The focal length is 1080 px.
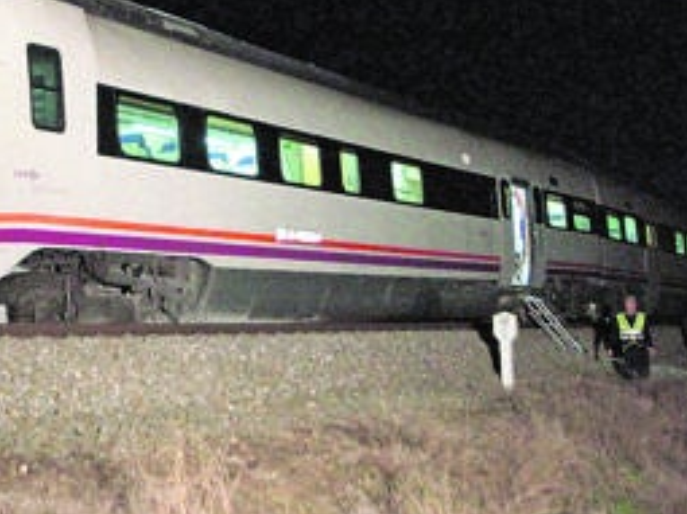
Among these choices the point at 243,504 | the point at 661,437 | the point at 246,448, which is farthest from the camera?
the point at 661,437

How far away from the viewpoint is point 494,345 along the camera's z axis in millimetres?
14885

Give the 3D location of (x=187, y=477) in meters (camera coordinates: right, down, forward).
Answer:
(-1.01, 1.41, 6.97)

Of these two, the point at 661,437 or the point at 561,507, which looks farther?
the point at 661,437

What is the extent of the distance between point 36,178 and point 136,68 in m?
1.86

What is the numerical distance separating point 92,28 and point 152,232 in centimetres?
196

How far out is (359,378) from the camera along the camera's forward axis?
37.1 ft

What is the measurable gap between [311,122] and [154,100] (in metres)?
3.08

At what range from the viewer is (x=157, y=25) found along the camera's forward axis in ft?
36.0

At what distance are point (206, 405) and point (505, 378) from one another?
5.46 metres

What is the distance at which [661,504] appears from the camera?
11.0 meters

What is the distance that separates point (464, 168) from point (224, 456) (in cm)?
982

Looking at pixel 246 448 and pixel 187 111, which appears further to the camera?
pixel 187 111

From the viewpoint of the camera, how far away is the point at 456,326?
575 inches

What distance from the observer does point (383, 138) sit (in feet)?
47.7

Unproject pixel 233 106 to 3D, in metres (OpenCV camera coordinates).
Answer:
(-1.16, -1.59, 11.29)

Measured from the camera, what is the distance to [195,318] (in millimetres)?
10943

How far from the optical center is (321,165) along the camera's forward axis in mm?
12806

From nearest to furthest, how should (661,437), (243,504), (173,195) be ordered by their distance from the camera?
(243,504) < (173,195) < (661,437)

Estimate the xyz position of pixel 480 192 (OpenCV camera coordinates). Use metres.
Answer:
(2.11, -1.02, 17.24)

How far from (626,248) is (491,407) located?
12.3 metres

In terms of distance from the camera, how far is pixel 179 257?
10402 mm

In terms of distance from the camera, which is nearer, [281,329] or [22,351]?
[22,351]
